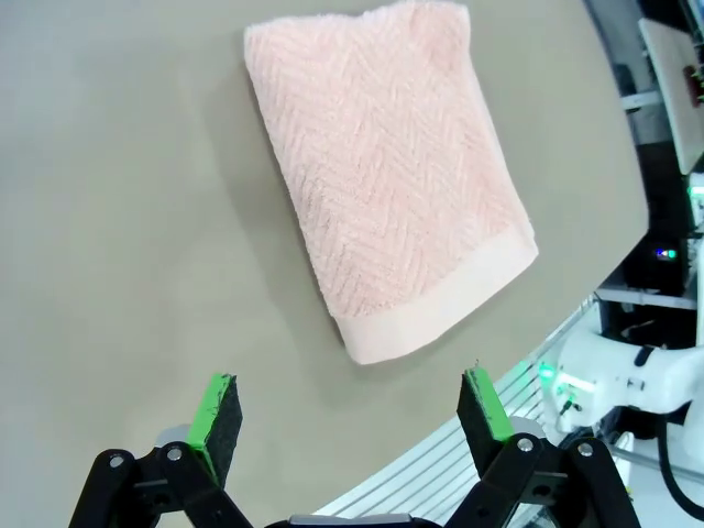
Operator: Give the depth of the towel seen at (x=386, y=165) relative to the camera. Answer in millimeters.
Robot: around 264 mm
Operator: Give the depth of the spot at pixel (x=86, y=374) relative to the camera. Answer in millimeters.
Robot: around 232 mm
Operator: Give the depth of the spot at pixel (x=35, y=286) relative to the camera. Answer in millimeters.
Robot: around 215 mm
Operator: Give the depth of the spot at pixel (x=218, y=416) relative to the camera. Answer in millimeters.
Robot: around 114 mm
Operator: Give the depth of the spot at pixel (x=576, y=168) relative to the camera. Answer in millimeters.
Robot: around 484 mm
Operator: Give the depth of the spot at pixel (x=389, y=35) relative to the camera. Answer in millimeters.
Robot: around 262 mm
